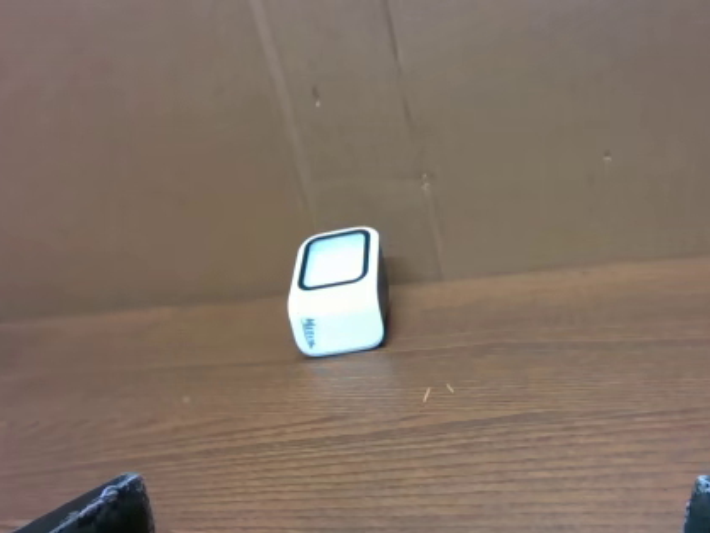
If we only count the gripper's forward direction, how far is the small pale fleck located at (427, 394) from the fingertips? 31.0 cm
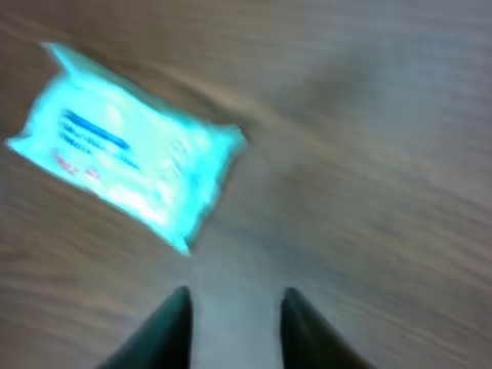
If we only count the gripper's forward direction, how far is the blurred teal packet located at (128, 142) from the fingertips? 10.8 cm
